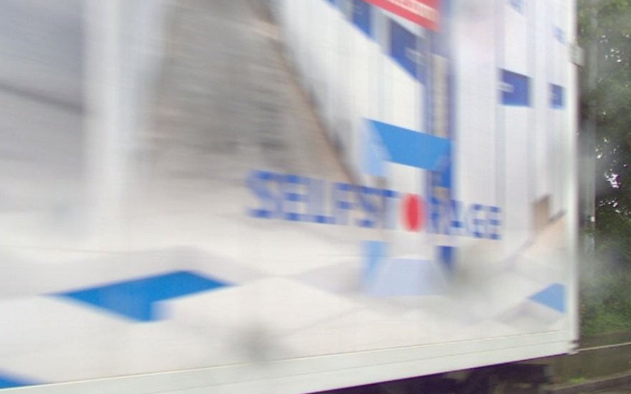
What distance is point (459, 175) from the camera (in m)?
3.93

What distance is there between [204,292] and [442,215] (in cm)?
161

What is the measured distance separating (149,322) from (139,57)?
86cm

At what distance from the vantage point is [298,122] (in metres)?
3.04

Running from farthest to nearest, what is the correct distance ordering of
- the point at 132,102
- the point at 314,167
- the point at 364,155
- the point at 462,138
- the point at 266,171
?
the point at 462,138 → the point at 364,155 → the point at 314,167 → the point at 266,171 → the point at 132,102

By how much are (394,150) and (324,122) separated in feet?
1.68

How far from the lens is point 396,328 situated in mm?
3398

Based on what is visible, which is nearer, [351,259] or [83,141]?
[83,141]

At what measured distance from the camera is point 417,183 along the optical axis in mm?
3642

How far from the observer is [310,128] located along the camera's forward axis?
121 inches

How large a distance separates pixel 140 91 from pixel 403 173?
1.49 metres

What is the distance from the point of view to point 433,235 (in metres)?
3.70

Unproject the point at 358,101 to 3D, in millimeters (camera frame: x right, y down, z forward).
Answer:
(183, -406, 3320)

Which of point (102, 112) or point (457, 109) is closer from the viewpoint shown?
point (102, 112)

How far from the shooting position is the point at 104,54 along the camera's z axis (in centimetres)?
234

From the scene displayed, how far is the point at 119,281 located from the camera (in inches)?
91.6

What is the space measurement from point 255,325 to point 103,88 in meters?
1.02

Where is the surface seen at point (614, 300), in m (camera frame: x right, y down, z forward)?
(8.41, 2.86, 21.03)

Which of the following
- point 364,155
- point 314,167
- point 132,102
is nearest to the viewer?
point 132,102

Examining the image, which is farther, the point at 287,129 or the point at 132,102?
the point at 287,129

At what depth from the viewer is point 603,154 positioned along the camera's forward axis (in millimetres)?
24958

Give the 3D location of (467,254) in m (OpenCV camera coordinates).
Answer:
(0.81, 0.31, 3.94)

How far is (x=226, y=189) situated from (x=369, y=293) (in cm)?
93
